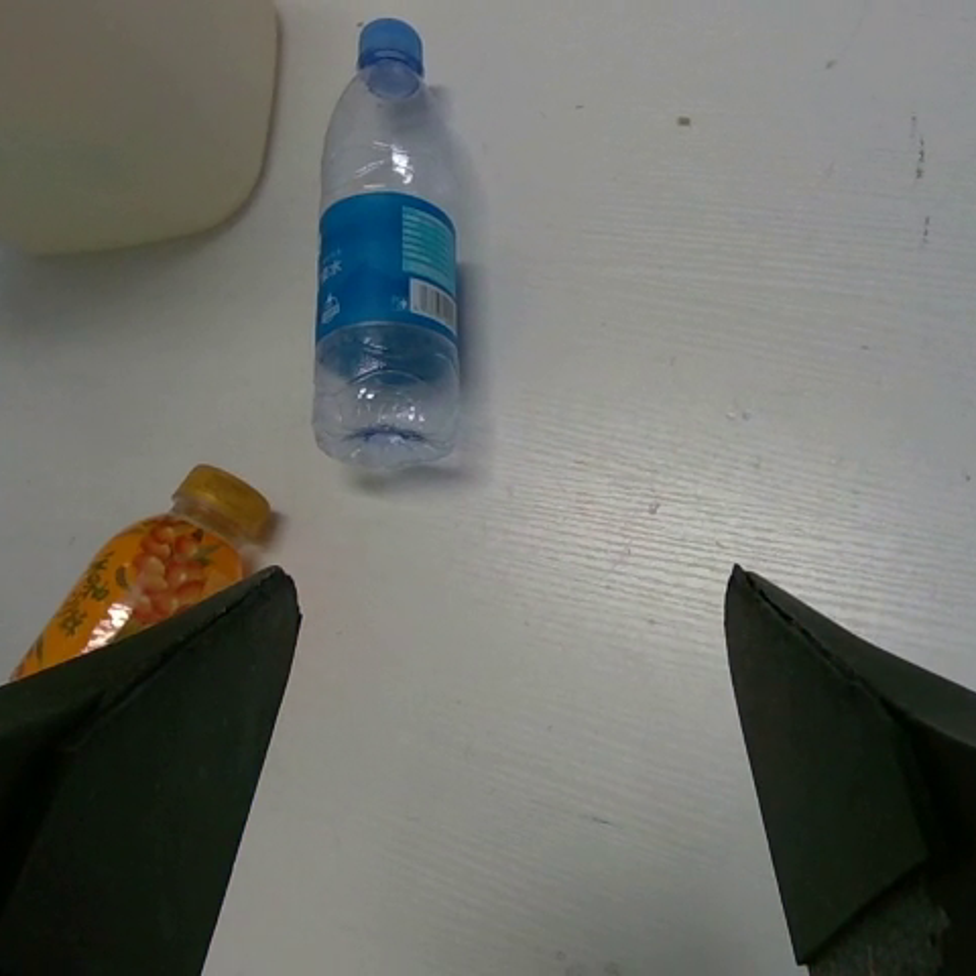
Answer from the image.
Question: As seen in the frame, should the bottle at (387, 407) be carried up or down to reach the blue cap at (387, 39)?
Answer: Up.

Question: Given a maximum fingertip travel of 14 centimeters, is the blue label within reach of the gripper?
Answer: No.

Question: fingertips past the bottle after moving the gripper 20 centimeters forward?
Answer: Yes.

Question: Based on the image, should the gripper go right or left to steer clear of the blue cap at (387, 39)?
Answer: Right.

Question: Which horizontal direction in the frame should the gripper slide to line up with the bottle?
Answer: Left.

